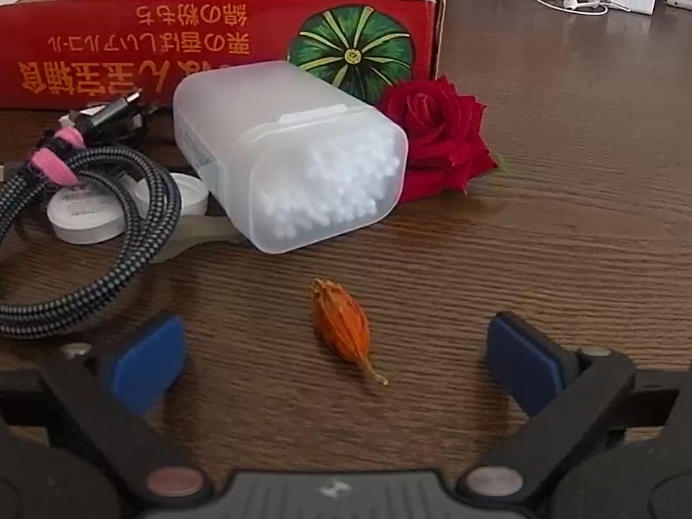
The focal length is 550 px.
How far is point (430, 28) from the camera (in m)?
0.231
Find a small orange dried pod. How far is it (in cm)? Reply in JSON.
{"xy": [342, 323], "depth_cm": 15.6}
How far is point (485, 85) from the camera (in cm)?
32.9
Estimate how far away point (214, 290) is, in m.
0.181
